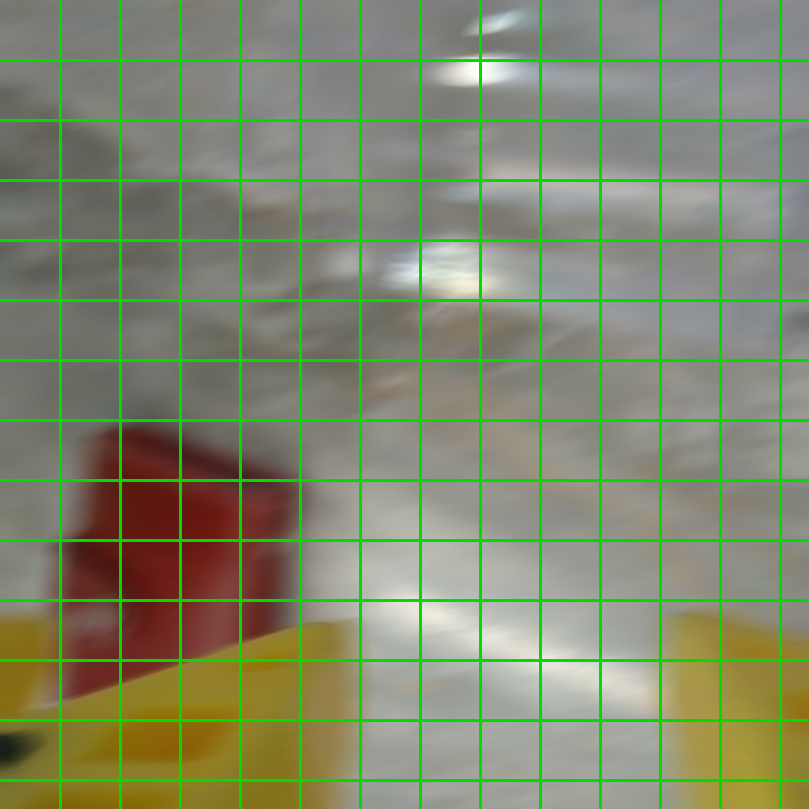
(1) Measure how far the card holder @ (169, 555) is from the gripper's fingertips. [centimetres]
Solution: 17.2 cm
